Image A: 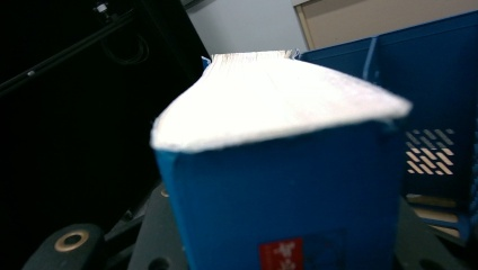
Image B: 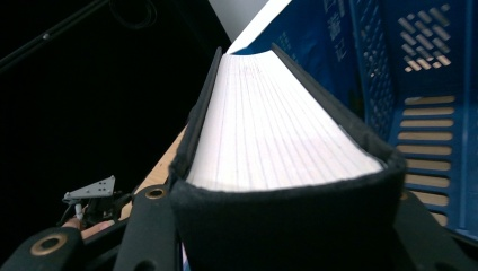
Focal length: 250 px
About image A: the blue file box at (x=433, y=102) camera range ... 0.27 m
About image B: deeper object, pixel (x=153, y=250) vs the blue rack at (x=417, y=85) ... The blue rack at (x=417, y=85)
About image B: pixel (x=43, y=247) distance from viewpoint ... 0.06 m
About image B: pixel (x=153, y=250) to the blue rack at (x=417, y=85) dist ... 0.43 m
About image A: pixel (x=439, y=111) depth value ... 0.28 m
